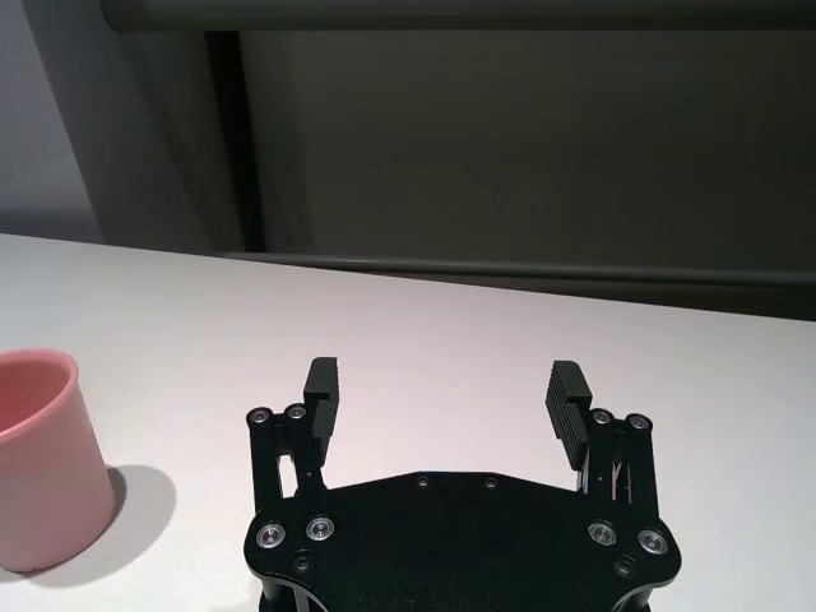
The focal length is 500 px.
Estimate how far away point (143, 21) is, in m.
0.616
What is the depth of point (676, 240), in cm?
91.4
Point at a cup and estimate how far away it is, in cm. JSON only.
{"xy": [41, 457], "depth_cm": 20.4}
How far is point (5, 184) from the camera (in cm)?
60.4
